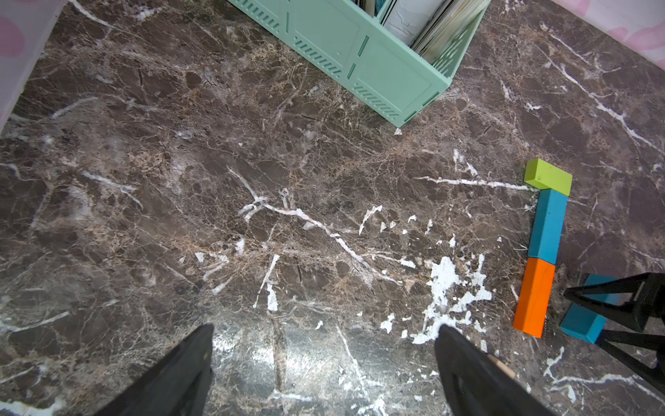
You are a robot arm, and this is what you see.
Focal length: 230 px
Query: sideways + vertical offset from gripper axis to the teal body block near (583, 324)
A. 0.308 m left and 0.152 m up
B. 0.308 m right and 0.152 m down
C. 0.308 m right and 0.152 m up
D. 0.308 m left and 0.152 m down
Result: B.
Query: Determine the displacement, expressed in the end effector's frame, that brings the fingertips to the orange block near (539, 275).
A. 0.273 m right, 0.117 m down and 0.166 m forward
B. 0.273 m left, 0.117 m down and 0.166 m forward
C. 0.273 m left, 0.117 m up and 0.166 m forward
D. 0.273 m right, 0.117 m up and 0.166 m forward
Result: A.
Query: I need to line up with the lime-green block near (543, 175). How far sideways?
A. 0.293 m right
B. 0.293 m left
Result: A.
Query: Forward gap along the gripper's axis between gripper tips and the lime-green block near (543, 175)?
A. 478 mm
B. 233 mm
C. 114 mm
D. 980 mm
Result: B.
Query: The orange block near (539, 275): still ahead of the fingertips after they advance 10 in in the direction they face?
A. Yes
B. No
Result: B.
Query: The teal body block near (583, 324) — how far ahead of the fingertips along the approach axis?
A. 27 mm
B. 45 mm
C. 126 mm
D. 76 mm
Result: C.
